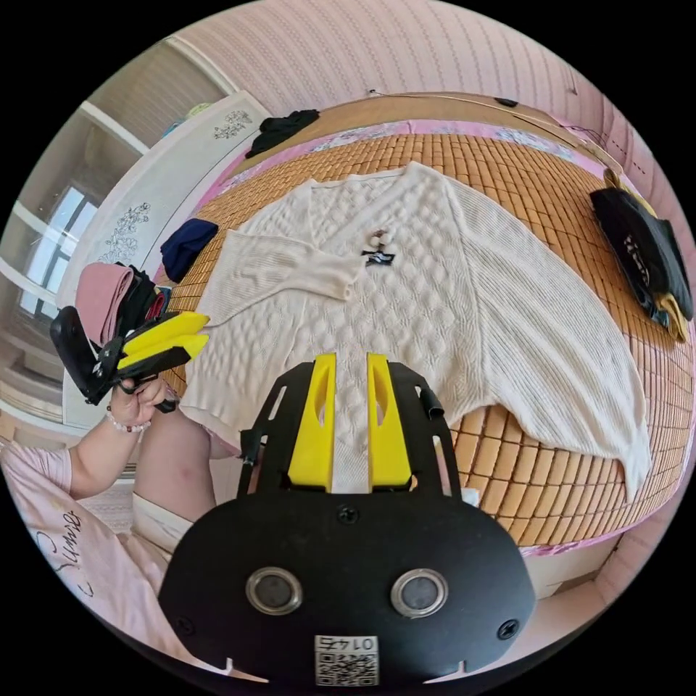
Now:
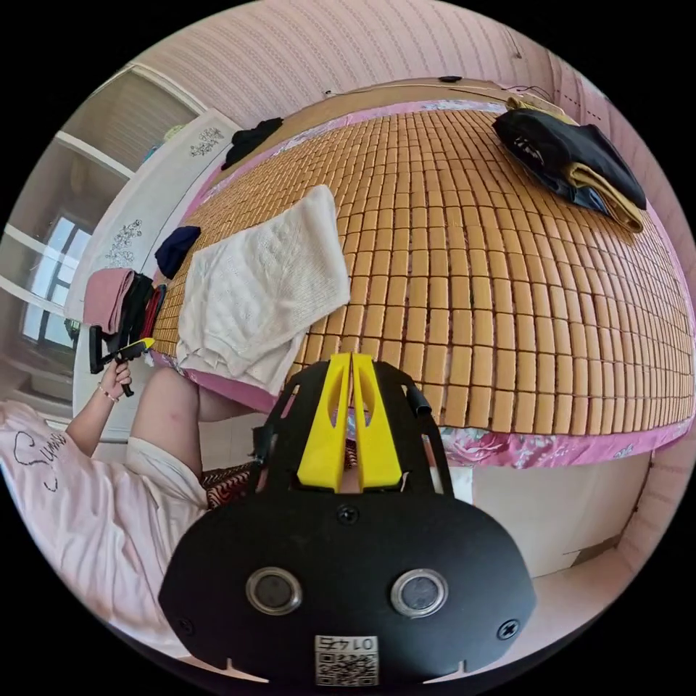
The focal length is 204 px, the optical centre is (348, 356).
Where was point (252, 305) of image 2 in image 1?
hidden
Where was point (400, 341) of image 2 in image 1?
[512, 479]
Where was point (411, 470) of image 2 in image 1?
on the gripper
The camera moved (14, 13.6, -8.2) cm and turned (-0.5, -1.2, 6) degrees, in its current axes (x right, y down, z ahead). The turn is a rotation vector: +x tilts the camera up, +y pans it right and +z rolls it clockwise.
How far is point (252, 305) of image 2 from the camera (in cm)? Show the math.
Match in image 1: hidden, so can't triangulate
Depth by eye: about 34.6 cm
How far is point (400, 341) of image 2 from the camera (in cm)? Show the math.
Match in image 1: (512, 479)
Lens distortion: too large to triangulate
Depth by eye: about 23.9 cm
